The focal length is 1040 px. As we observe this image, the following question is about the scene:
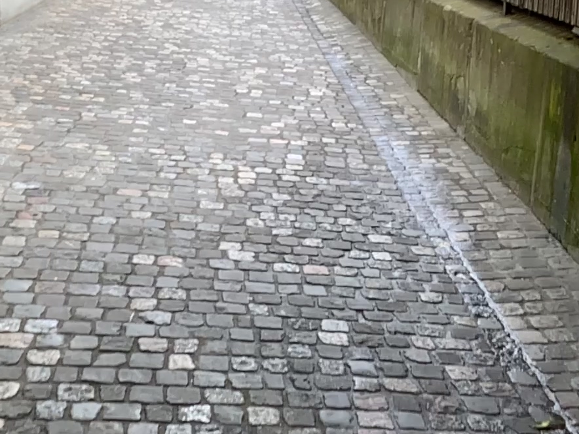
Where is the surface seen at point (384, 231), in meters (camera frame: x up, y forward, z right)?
(-0.06, 4.32, 0.39)

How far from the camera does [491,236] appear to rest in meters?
4.36

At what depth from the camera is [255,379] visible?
9.84 feet

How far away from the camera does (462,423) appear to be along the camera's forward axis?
2876 millimetres

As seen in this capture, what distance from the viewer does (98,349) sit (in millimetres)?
3088

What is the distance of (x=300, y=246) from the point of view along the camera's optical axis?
160 inches

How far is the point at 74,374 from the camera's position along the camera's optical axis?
293cm

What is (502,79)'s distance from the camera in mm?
5013

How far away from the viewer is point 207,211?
4373mm

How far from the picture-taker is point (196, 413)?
9.13ft
